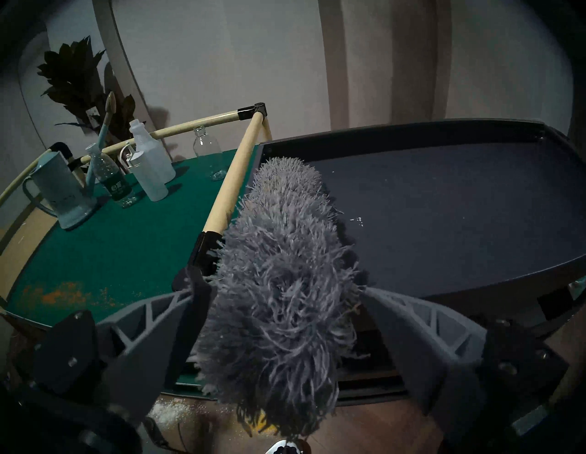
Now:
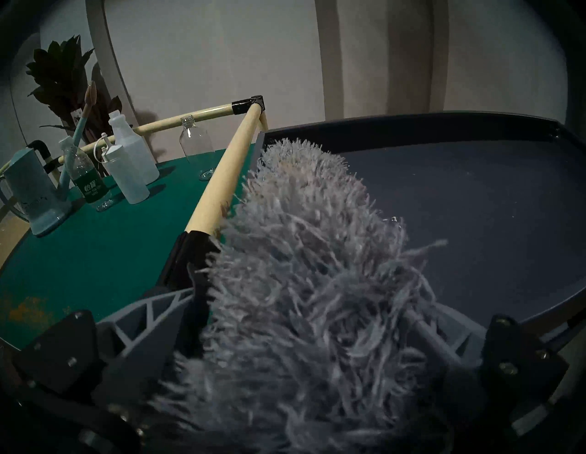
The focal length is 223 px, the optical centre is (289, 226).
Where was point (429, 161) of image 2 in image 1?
[402, 168]
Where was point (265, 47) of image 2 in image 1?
[271, 46]
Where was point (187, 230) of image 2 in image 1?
[204, 230]
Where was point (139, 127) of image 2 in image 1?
[156, 132]
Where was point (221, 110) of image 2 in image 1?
[228, 117]
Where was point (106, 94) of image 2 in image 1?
[118, 92]
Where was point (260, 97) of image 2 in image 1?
[262, 104]
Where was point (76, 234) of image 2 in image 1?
[104, 227]
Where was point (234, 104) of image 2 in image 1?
[239, 110]
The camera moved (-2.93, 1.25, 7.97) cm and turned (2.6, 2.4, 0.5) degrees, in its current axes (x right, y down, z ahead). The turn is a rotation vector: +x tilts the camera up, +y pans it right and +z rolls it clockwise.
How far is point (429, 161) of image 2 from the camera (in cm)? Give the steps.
Same point in image 1: (402, 168)
Lens distortion: too large to triangulate
Depth by eye ≈ 33.0 cm
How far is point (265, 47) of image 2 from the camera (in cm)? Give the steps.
Same point in image 1: (271, 46)
Lens distortion: too large to triangulate
Depth by eye ≈ 110.8 cm
